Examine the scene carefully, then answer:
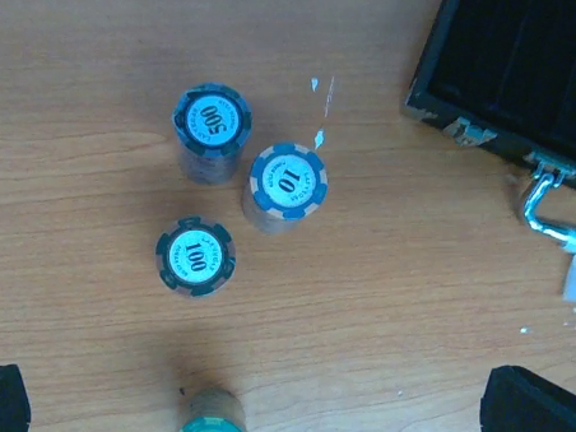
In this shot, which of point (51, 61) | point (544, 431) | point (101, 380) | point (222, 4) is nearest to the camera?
point (544, 431)

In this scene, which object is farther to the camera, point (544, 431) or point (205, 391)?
point (205, 391)

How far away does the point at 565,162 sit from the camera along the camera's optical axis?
1.075 ft

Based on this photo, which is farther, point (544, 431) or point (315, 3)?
point (315, 3)

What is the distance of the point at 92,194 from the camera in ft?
0.999

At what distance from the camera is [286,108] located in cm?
33.4

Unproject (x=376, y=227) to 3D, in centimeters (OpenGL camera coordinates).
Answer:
(5.8, -0.8, -33.3)

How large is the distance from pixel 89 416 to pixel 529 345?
0.283 meters

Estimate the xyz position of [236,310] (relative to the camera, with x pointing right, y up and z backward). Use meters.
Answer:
(-0.032, -0.059, -0.310)

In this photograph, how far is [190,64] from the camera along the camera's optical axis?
328 millimetres

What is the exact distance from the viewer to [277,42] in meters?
0.340

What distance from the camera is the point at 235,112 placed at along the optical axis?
25.6cm

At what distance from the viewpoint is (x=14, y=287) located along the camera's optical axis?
0.289 m

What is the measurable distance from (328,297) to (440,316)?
7.6cm

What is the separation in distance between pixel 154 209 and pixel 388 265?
155mm

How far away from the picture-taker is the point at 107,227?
0.303 metres

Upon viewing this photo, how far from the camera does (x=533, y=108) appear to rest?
0.339 metres

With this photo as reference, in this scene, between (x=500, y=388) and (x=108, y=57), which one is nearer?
(x=500, y=388)

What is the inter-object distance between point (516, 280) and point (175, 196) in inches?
9.20

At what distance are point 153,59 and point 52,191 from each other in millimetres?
108

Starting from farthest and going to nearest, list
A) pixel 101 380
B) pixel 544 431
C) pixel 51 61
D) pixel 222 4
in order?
pixel 222 4 → pixel 51 61 → pixel 101 380 → pixel 544 431

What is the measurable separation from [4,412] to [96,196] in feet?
0.775

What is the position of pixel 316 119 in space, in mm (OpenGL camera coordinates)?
(19, 65, -337)
